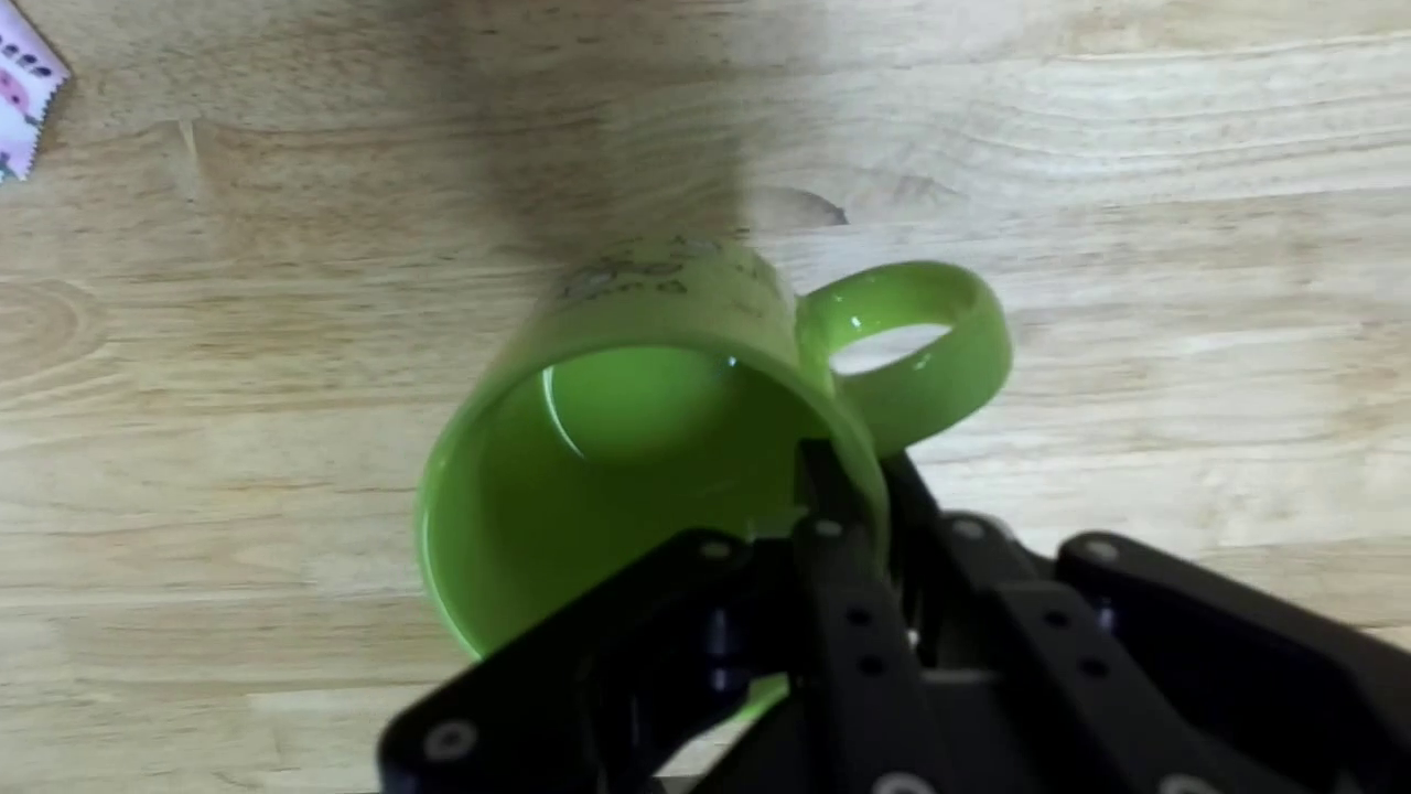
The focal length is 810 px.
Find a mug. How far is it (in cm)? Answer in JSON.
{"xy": [658, 387], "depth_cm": 22.5}
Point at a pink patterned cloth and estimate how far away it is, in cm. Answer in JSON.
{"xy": [31, 70], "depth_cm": 25.6}
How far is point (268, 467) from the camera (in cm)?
33.0
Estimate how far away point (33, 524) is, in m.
0.342
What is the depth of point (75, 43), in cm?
26.3
